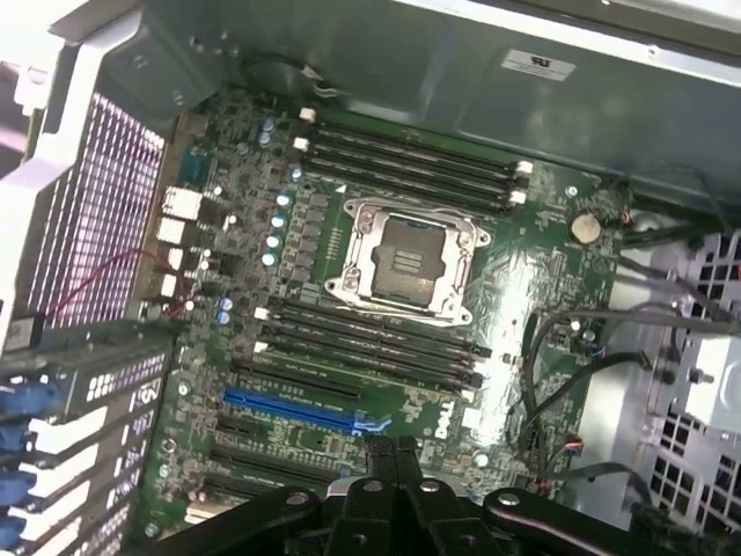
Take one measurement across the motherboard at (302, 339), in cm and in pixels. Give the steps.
Actual span ≈ 26.1 cm
Opposite edges: (148, 305), (519, 387)
Span in pixels = √((519 - 148)² + (387 - 305)²) = 380 px
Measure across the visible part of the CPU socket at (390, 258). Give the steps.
Actual span ≈ 8.5 cm
Opposite edges: (347, 250), (468, 273)
Span in pixels = √((468 - 347)² + (273 - 250)²) = 123 px
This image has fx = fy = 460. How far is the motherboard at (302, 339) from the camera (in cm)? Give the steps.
Distance from the camera = focal length · actual span / span in pixels = 460 · 26.1 / 380 = 31.6 cm
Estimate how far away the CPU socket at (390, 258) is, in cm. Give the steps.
Distance from the camera = focal length · actual span / span in pixels = 460 · 8.5 / 123 = 31.8 cm
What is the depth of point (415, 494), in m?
0.106
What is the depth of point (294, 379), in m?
0.312
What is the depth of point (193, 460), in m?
0.319
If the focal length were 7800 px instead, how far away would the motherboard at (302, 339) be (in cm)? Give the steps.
Distance from the camera = focal length · actual span / span in pixels = 7800 · 26.1 / 380 = 535.7 cm
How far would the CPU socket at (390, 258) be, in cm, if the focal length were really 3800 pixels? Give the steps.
Distance from the camera = focal length · actual span / span in pixels = 3800 · 8.5 / 123 = 262.6 cm
